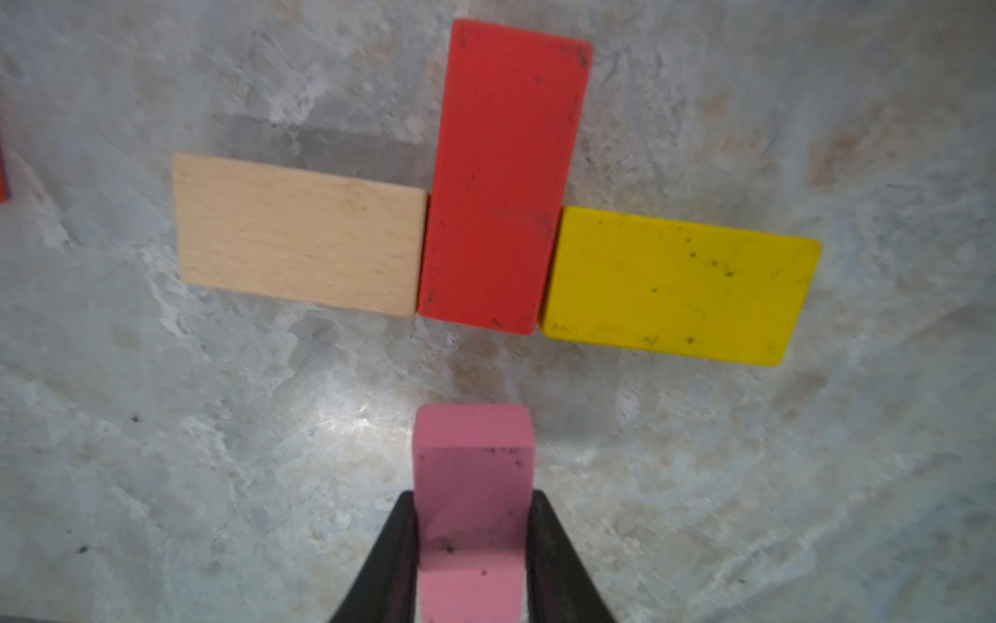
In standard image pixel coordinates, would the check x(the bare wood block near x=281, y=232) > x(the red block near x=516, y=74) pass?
no
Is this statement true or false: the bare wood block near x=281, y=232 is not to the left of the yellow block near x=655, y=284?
false
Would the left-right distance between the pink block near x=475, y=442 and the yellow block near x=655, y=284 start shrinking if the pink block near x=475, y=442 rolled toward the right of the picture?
yes
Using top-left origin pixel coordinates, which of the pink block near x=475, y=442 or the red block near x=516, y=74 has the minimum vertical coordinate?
the red block
